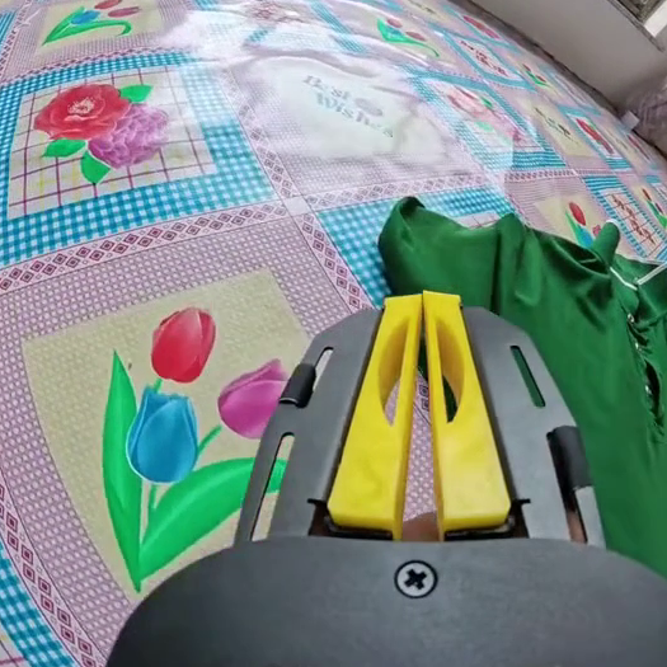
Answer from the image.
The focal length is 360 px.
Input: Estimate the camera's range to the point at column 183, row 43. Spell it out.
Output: Thirty-eight centimetres.
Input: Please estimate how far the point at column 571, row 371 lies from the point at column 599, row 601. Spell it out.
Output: Thirty-five centimetres.
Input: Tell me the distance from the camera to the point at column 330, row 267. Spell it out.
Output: Thirty centimetres.
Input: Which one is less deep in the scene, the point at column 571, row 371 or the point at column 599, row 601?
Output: The point at column 599, row 601.
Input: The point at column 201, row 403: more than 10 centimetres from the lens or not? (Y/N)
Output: Y.
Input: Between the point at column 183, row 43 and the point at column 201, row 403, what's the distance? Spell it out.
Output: Forty-seven centimetres.
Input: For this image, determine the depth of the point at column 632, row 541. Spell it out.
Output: Twenty-five centimetres.
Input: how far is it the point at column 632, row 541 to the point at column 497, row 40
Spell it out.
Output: One hundred thirty-nine centimetres.
